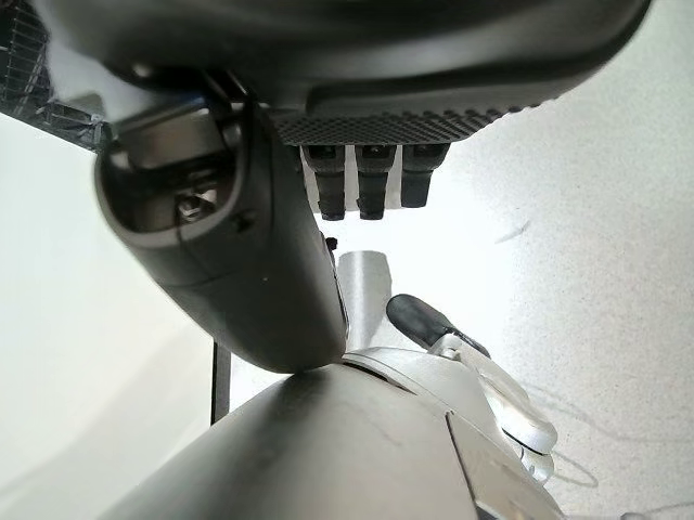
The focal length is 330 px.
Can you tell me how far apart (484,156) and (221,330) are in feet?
2.248

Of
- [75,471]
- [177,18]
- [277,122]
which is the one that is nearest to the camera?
[177,18]

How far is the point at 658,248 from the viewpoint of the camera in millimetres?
572

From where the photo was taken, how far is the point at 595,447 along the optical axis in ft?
1.839

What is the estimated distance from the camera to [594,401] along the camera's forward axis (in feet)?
1.862

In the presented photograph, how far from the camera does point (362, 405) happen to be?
0.075 metres

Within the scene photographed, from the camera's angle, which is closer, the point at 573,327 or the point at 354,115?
the point at 354,115

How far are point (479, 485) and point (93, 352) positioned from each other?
18.44 inches

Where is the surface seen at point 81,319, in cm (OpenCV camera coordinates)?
(-30.5, 5.9, 38.2)

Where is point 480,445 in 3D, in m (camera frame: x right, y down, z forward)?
(0.036, 0.047, 0.087)

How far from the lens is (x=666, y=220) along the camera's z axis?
1.885 feet

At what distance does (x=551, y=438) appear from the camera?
0.846 feet

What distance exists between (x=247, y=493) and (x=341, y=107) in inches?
2.63

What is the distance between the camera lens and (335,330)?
0.281ft

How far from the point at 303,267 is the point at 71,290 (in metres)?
0.432

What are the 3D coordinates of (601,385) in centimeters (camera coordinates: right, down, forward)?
(44.6, 20.3, 56.8)

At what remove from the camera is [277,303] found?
6.4 centimetres

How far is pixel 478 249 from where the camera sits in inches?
24.60

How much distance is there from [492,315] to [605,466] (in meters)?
0.310

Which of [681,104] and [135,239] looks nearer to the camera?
[135,239]

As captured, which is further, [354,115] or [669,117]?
[669,117]

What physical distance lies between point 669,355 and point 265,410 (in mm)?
758

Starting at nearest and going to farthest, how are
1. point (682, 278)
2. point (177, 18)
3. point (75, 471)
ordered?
point (177, 18) < point (75, 471) < point (682, 278)
